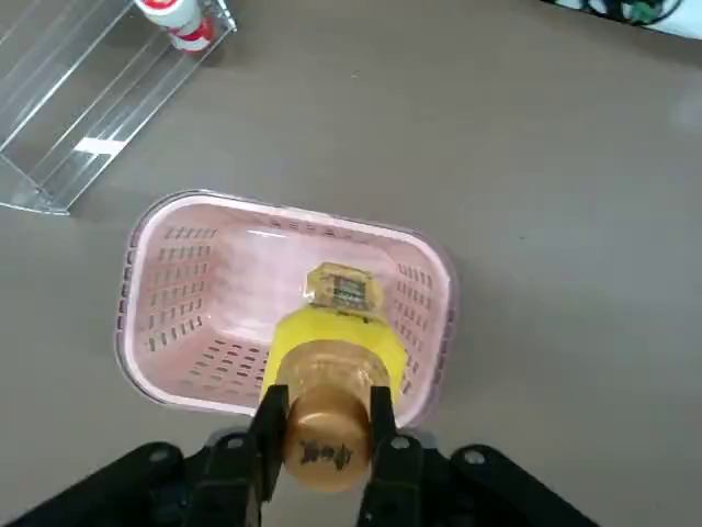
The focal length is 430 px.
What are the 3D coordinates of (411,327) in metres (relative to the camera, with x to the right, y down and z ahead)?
(0.064, 0.063, 0.461)

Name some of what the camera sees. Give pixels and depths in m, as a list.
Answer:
- gold cap (326, 436): 0.134 m

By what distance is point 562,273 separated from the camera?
576 mm

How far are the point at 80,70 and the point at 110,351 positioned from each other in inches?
13.84

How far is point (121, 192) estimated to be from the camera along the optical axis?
0.535 metres

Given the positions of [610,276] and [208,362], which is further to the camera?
[610,276]

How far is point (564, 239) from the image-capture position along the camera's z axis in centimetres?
57.1

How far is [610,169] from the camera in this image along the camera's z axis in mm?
566

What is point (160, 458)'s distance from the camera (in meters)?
0.103

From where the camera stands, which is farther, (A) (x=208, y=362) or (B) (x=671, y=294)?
(B) (x=671, y=294)

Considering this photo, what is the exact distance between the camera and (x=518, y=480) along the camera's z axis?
0.094m

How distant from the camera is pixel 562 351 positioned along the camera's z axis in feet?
1.923

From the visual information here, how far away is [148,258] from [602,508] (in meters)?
0.692

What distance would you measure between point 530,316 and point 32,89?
693 mm

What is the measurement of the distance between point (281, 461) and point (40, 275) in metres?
0.555

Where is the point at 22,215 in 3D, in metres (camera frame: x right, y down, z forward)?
(-0.416, -0.068, 0.531)

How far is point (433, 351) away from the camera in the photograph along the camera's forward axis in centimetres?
39.4

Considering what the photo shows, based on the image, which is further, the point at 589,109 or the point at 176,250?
the point at 589,109
